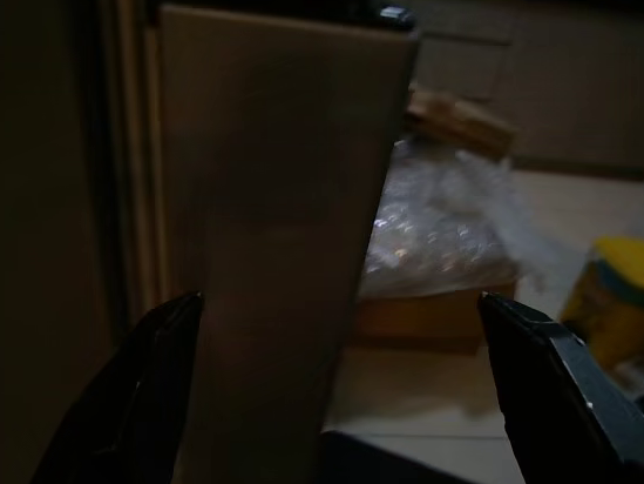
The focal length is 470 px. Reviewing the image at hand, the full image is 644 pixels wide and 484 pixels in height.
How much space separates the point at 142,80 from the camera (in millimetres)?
97

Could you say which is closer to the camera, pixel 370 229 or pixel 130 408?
pixel 130 408

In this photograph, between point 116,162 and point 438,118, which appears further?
point 438,118

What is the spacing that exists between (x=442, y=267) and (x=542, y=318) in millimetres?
889

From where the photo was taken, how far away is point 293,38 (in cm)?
8.2

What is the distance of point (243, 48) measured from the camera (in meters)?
0.083

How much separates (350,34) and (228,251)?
0.171ft

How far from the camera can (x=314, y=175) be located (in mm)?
98

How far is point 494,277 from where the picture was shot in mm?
1003

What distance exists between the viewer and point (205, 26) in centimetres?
8.0

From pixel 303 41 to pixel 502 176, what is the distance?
1.038 meters

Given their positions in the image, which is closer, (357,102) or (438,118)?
(357,102)

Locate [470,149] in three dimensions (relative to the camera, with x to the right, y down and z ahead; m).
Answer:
(0.318, -0.198, 1.020)

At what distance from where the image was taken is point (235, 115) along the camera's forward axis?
0.089 metres

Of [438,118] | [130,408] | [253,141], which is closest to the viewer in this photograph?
[130,408]

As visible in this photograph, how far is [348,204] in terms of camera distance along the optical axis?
10.2 cm

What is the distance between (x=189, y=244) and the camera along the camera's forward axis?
10.4 cm

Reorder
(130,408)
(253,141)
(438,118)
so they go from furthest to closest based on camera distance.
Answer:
(438,118) → (253,141) → (130,408)

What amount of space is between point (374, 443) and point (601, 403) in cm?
95.8

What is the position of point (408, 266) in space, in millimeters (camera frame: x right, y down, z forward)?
(169, 47, 924)

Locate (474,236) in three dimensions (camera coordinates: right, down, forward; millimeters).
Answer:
(316, -11, 986)

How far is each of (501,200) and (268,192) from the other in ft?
3.296
